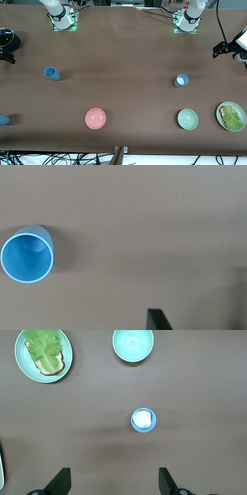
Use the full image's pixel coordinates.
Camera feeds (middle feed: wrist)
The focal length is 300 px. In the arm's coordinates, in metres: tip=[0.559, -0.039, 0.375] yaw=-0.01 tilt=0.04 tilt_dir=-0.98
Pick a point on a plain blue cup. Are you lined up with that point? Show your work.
Plain blue cup: pixel (27, 255)
Going straight down, the gripper lands at: (69, 210)
Offset right in the picture: about -0.075 m
Offset up in the picture: about -0.075 m
Picture right, in the arm's axes = (cos(yaw), sin(yaw)) = (cos(-0.01), sin(-0.01)) = (1.000, -0.010)
Picture up, in the arm's axes = (-sin(yaw), cos(yaw)) = (0.010, 1.000)
Move = offset right * picture right + offset up * picture up = -0.075 * (1.000, -0.010) + (-0.075) * (0.010, 1.000) = (-0.076, -0.074) m
Target = tip + move = (0.559, -0.039) + (-0.076, -0.074) = (0.483, -0.113) m
Length of the move = sqrt((-0.076)^2 + (-0.074)^2) = 0.106 m
Lined up (within 0.02 m)? 0.106 >= 0.02, so no
